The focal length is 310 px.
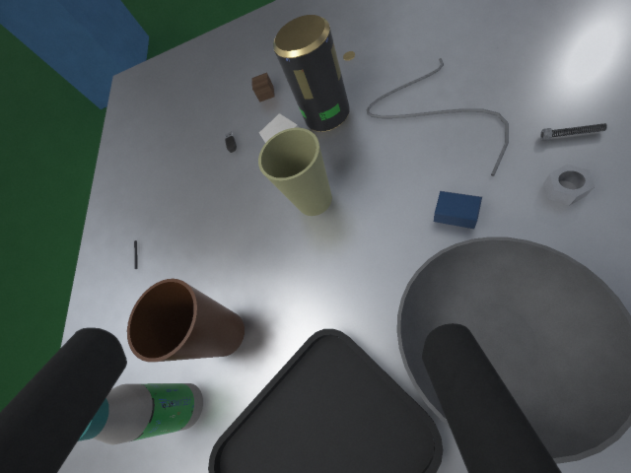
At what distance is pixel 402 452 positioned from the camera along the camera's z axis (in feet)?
0.84

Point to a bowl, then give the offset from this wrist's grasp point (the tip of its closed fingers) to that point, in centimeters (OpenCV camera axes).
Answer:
[529, 336], offset (19.4, 5.5, 18.0)

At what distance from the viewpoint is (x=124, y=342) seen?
383 mm

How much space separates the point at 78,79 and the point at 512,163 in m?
2.14

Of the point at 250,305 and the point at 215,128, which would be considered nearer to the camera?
the point at 250,305

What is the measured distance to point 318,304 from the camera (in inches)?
13.04

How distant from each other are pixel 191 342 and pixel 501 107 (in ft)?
1.37

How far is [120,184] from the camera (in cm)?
51.5

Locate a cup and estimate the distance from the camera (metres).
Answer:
[291,161], 0.354 metres

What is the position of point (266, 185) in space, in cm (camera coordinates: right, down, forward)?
(-6.7, -7.0, 42.1)

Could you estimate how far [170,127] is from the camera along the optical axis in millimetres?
540

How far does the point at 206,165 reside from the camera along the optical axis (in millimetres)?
473

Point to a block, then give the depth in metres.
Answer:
(457, 209), 0.308 metres

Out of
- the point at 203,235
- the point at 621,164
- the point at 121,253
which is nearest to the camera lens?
the point at 621,164

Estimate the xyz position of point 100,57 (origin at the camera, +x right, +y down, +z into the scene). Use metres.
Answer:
(-1.113, -0.924, 1.587)

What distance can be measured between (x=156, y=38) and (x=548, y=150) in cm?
242.9

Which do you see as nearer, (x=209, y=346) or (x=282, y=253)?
(x=209, y=346)

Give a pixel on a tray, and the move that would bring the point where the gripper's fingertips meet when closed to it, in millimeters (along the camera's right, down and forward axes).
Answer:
(329,419), offset (24, 137, 199)

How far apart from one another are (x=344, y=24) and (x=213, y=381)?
570 millimetres

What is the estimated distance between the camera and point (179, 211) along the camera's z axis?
0.45m

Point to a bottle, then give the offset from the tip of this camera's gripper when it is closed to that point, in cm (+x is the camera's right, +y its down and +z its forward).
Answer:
(145, 412), offset (-13.0, 11.6, 17.2)

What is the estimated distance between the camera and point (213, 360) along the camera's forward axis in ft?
1.12

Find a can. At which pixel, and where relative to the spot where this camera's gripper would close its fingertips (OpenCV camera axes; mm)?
(313, 71), offset (8, -215, 261)
